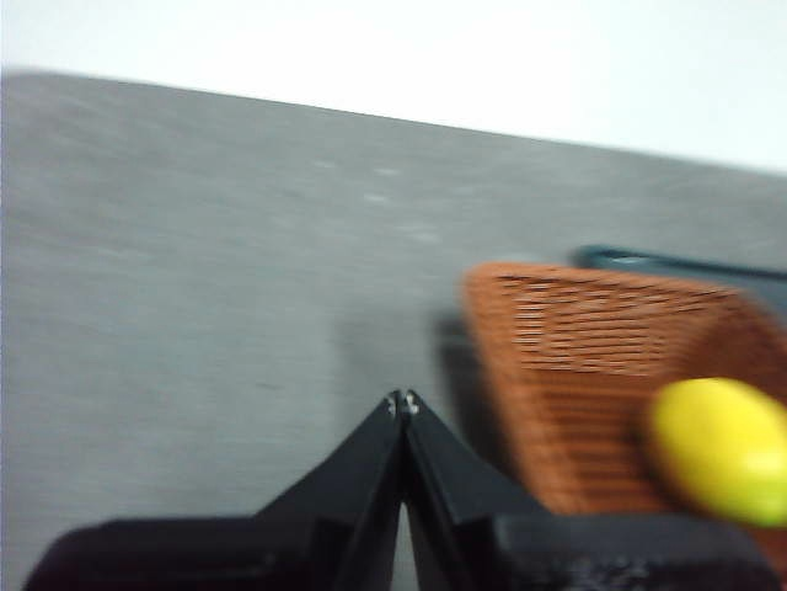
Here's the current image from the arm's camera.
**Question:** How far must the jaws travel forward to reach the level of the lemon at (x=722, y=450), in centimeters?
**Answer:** The lemon at (x=722, y=450): 8.7 cm.

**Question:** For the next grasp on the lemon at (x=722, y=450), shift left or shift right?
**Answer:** Right, I think.

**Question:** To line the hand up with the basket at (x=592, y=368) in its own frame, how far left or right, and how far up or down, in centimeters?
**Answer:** It's 11.5 cm right and 8.8 cm down in the gripper's frame.

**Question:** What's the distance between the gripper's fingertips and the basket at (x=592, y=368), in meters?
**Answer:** approx 0.237 m

